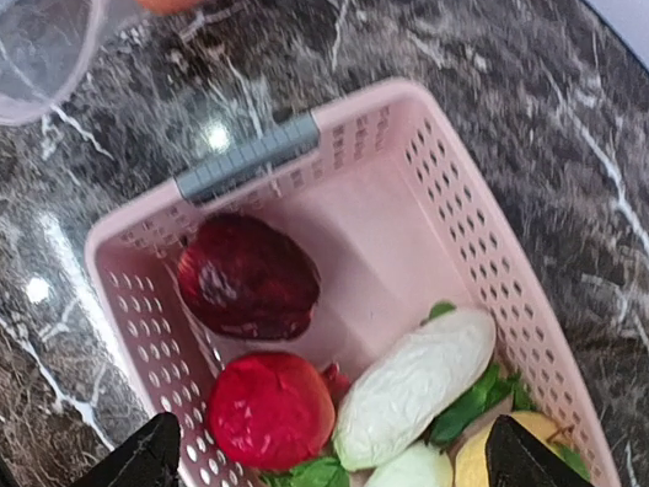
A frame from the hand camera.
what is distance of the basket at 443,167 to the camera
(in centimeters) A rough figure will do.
23 centimeters from the camera.
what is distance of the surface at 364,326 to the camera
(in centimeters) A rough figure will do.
28 centimeters from the camera.
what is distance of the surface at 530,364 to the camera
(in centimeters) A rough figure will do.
23 centimeters from the camera.
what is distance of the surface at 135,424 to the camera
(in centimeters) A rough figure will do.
27 centimeters from the camera.
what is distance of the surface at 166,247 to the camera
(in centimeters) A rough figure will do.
25 centimeters from the camera.
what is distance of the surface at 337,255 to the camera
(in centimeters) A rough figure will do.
29 centimeters from the camera.
